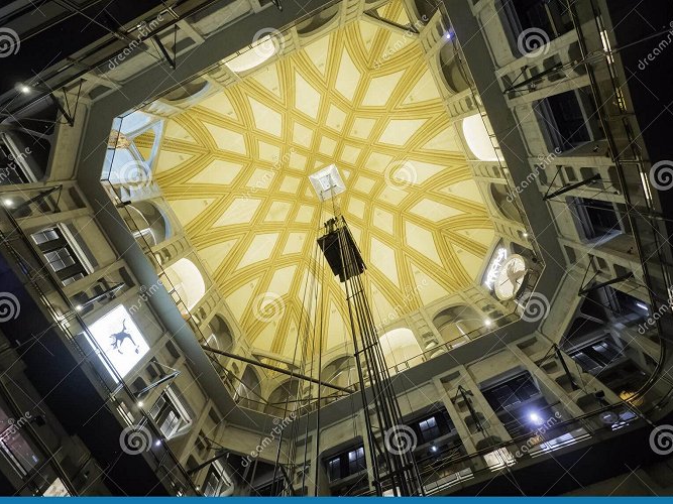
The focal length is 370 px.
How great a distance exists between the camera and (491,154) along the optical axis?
16.8m

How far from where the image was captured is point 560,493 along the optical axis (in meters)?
10.0

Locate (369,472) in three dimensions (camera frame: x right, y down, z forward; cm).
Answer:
(111, 735, 1232)

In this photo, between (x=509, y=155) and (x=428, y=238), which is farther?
(x=428, y=238)

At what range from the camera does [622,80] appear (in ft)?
26.6

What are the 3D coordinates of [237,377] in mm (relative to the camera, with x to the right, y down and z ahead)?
(-4981, 6326, 18571)

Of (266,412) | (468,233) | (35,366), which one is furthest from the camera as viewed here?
(468,233)

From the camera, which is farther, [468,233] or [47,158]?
[468,233]

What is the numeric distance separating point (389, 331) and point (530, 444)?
11.8 meters

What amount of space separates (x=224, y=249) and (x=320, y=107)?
11286mm

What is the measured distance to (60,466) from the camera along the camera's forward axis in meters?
9.23

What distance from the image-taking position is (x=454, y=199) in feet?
78.2

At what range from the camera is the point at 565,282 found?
14.7m

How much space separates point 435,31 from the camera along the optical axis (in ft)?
50.6

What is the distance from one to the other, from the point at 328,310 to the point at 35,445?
17.5 metres

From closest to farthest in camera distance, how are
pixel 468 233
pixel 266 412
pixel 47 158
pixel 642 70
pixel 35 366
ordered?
pixel 642 70 < pixel 35 366 < pixel 47 158 < pixel 266 412 < pixel 468 233

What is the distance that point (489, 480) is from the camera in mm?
10197

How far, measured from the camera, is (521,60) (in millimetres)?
11683

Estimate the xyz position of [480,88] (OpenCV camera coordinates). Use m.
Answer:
(5.10, -5.79, 13.09)

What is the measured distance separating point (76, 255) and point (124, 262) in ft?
5.67

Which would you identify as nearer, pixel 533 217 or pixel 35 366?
pixel 35 366

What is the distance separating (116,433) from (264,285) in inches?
598

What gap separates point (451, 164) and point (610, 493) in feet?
59.7
